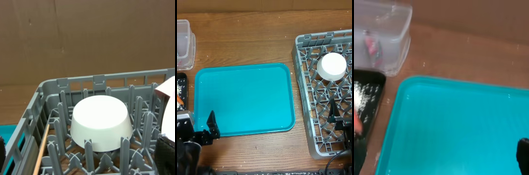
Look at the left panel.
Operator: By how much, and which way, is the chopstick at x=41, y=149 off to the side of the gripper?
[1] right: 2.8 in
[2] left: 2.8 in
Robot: [2] left: 2.8 in
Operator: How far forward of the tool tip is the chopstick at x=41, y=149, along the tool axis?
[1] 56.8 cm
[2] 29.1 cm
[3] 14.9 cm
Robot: [3] 14.9 cm
